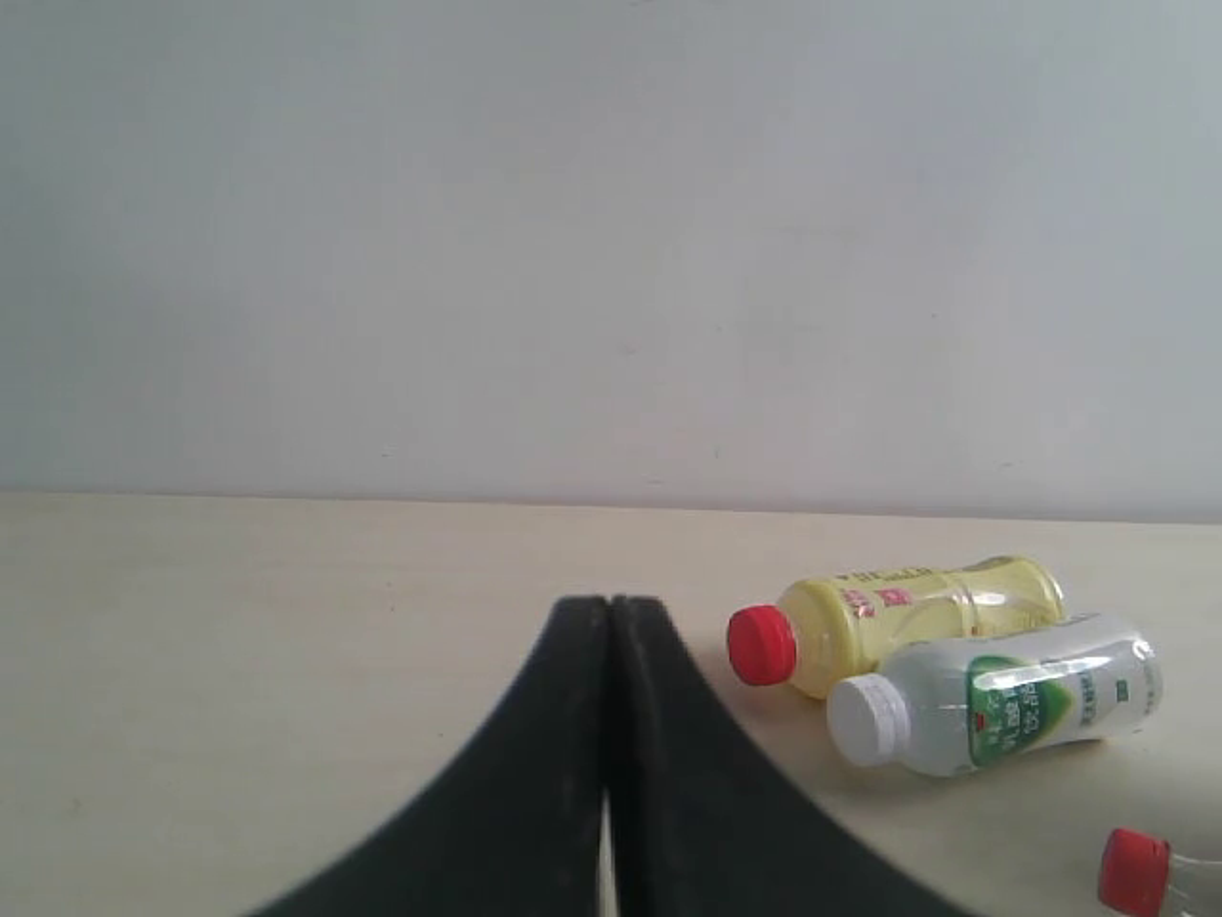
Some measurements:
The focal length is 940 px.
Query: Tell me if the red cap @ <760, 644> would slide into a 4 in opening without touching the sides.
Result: yes
